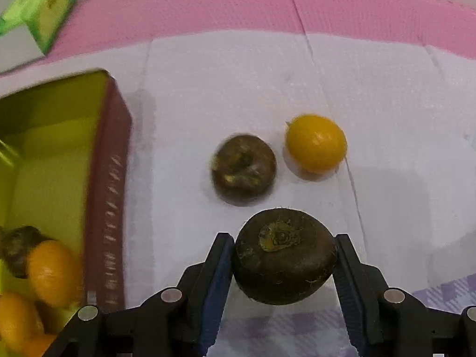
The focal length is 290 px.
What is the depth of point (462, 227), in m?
0.18
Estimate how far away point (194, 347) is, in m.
0.06
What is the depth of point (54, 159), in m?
0.18
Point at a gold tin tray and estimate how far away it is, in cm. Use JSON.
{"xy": [40, 156], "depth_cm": 17.6}
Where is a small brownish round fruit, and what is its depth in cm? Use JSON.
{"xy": [283, 253], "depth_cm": 10.0}
